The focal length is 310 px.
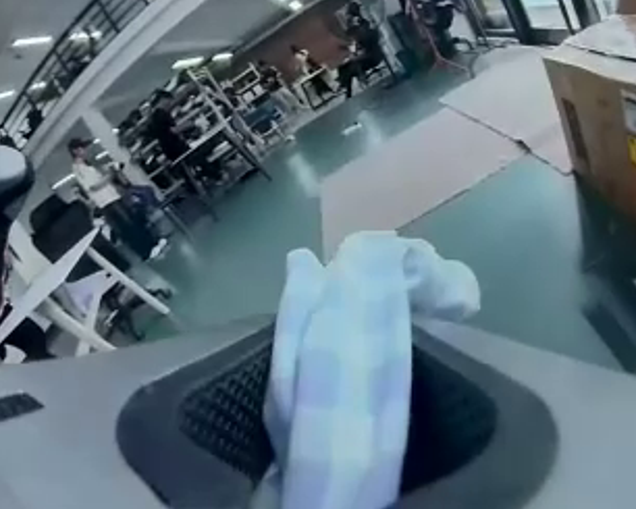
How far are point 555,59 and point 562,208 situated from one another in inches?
19.27

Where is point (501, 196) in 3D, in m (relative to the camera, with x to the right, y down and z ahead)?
(0.709, -0.193, 1.084)

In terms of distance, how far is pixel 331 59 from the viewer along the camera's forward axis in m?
5.555

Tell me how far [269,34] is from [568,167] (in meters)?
6.283

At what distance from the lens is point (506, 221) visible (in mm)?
1002

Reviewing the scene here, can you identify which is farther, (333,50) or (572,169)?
(333,50)

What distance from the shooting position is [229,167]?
178.79 inches

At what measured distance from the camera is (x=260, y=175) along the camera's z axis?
3.618m

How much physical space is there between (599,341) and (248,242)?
81.79 inches

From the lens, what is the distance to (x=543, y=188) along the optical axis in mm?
967

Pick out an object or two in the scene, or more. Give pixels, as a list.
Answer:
- pale blue-and-white checked cloth (341,387)

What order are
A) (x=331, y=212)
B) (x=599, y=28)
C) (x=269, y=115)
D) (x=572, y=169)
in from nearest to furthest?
(x=599, y=28) → (x=572, y=169) → (x=331, y=212) → (x=269, y=115)

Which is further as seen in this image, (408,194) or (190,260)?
(190,260)

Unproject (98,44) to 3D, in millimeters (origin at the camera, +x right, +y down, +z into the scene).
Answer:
(-3719, -3115, 3808)

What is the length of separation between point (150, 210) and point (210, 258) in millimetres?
1816

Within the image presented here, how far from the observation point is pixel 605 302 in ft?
2.054

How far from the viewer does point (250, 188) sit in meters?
3.418

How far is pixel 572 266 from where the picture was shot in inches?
29.19
